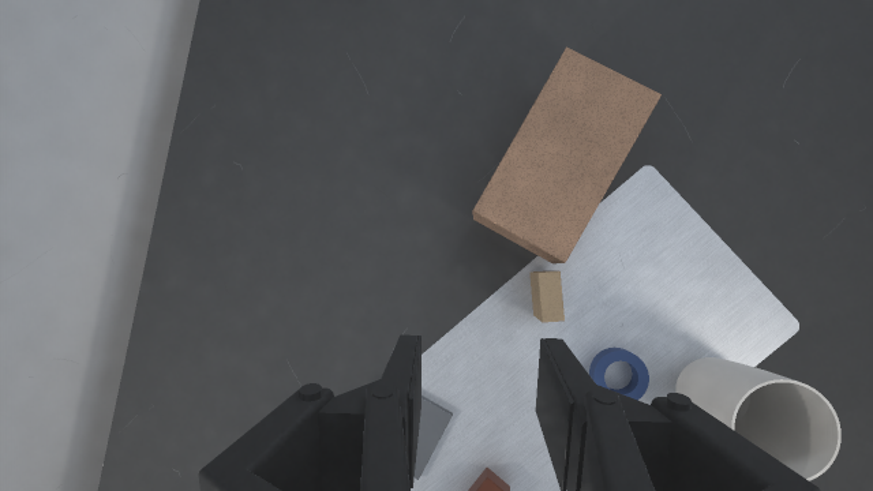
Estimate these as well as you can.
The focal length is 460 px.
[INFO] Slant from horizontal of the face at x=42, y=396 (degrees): 90
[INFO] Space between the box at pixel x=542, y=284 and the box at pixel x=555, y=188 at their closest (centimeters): 0.8
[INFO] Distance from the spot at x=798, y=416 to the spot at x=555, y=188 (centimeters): 27.7
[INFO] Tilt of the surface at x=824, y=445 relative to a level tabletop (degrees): 90
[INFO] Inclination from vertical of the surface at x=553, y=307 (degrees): 90
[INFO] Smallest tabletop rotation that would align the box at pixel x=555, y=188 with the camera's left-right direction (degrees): 60
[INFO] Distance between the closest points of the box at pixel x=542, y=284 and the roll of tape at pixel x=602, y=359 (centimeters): 5.9
